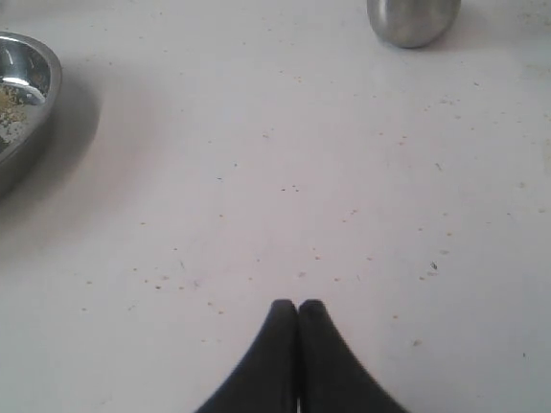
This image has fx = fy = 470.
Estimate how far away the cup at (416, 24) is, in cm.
33.7
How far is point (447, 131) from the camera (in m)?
0.289
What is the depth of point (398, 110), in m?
0.308
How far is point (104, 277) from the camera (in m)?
0.240
